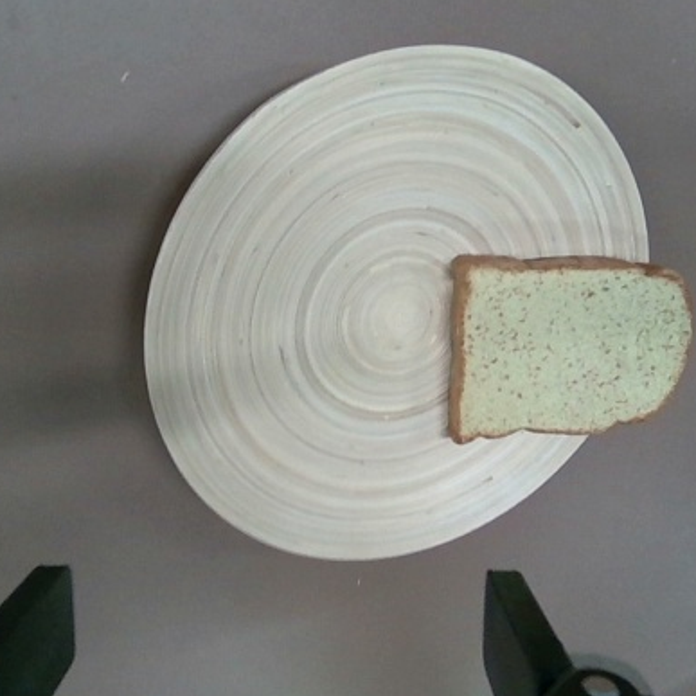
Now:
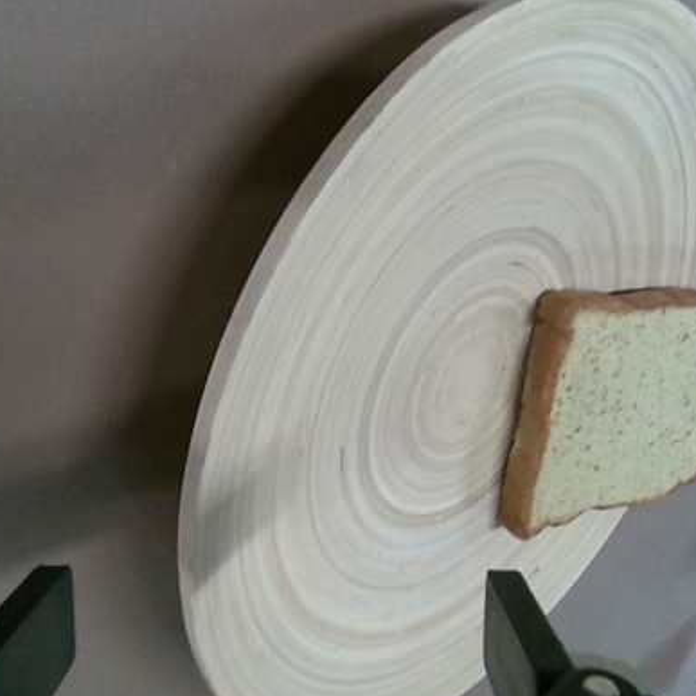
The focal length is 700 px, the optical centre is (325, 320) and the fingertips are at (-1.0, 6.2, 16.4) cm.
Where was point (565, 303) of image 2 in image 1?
[467, 262]
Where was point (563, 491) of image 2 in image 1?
[489, 410]
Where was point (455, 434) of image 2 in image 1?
[392, 355]
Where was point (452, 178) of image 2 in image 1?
[330, 175]
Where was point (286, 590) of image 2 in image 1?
[244, 435]
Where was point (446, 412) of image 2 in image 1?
[379, 338]
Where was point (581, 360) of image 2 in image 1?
[484, 306]
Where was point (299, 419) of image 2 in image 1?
[234, 322]
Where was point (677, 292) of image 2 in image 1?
[589, 259]
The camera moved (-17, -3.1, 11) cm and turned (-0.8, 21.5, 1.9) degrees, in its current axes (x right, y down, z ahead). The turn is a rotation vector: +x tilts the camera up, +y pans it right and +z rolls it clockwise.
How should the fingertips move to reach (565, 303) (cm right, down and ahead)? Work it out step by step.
Match in image 1: (467, 262)
Lens distortion: small
Corrected for the turn = (467, 262) rotated by (0.8, -21.5, -1.9) degrees = (199, 252)
Parallax in x = 199 - 565 = -366 px
Pixels from centre = 199 - 325 = -126 px
Depth = (focal length × move right - pixels from centre × move ahead) / parallax = (700 × (-17) - (-126) × 11) / (-366) = (-11900 - (-1386)) / (-366) = -10514 / (-366) = 28.7 cm
Right of the camera = (x - centre x) × depth / focal length = (565 - 325) × 28.7 / 700 = 9.8 cm
Down from the camera = (y - centre y) × depth / focal length = (303 - 320) × 28.7 / 700 = -0.7 cm
Offset = (right, down, depth) - fingertips = (9.8, -0.7, 28.7) - (-1.0, 6.2, 16.4) = (10.8, -6.9, 12.3) cm
Between the fingers? no
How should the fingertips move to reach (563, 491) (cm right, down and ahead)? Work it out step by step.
Match in image 1: (489, 410)
Lens distortion: small
Corrected for the turn = (489, 410) rotated by (0.8, -21.5, -1.9) degrees = (225, 398)
Parallax in x = 225 - 563 = -338 px
Pixels from centre = 225 - 325 = -100 px
Depth = (focal length × move right - pixels from centre × move ahead) / parallax = (700 × (-17) - (-100) × 11) / (-338) = (-11900 - (-1100)) / (-338) = -10800 / (-338) = 32.0 cm
Right of the camera = (x - centre x) × depth / focal length = (563 - 325) × 32.0 / 700 = 10.9 cm
Down from the camera = (y - centre y) × depth / focal length = (491 - 320) × 32.0 / 700 = 7.8 cm
Offset = (right, down, depth) - fingertips = (10.9, 7.8, 32.0) - (-1.0, 6.2, 16.4) = (11.9, 1.6, 15.6) cm
Between the fingers? no
